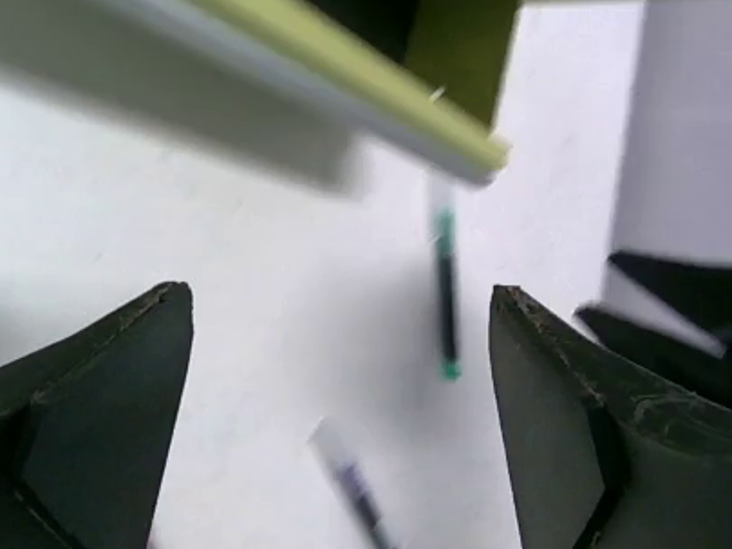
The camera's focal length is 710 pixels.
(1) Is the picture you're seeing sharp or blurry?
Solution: It is rather blurry, especially around the objects on the white surface.
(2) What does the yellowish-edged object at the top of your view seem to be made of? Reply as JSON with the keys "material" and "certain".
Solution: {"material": "possibly painted wood or plastic", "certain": false}
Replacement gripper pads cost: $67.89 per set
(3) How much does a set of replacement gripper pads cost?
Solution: $67.89 per set
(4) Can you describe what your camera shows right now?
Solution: Two dark gripper fingers reach over a white surface where a pen with green ends and another with a purplish part are lying, with a yellow-edged object above them.
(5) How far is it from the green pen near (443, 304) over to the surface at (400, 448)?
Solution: approximately 90 mm
